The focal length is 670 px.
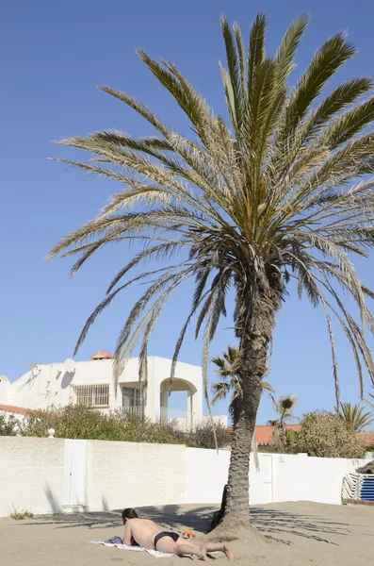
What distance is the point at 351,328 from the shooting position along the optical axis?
1210cm

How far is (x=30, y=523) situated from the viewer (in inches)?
500

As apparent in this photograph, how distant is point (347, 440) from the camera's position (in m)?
29.6

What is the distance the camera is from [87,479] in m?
15.8

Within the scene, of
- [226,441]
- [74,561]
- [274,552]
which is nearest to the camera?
[74,561]

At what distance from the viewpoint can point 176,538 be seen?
964 centimetres

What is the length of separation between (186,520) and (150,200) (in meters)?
7.17

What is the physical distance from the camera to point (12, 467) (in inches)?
543

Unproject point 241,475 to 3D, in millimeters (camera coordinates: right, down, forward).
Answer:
(954, 3362, 11617)

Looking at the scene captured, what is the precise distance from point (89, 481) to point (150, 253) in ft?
20.3

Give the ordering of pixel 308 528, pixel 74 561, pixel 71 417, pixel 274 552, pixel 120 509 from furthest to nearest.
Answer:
pixel 71 417
pixel 120 509
pixel 308 528
pixel 274 552
pixel 74 561

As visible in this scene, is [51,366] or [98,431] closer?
[98,431]

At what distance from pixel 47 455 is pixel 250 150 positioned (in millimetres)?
8133

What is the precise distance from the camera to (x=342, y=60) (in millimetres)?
10398

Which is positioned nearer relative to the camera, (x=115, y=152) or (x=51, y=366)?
(x=115, y=152)

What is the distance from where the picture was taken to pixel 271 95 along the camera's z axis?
10523 millimetres

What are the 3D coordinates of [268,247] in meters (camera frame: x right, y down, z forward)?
(1.46, -0.63, 11.82)

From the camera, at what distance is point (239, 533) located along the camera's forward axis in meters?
11.0

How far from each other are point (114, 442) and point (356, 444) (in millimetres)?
16763

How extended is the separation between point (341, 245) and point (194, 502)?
32.0ft

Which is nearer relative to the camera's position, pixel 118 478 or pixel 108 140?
pixel 108 140

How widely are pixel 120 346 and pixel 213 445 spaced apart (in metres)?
17.8

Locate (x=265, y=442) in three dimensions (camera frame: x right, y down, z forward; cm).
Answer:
(550, 1124, 4684)
